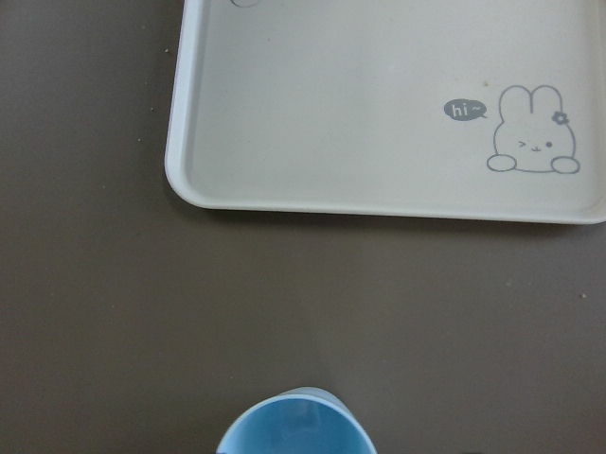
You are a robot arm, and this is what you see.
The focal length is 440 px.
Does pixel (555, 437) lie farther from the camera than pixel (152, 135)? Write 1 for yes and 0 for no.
0

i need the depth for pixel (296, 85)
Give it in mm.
315 mm.

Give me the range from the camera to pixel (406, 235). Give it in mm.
290 mm.

